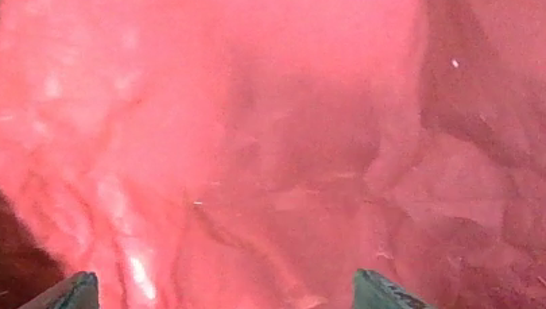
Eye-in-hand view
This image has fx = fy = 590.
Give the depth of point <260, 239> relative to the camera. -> 7.4 in.
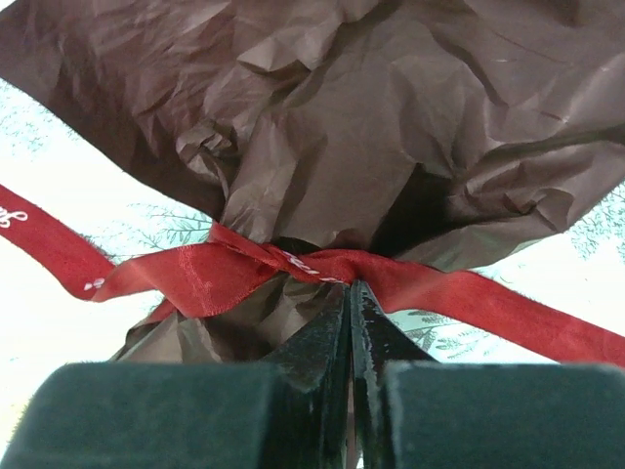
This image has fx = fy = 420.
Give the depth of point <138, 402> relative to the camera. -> 1.3 in.
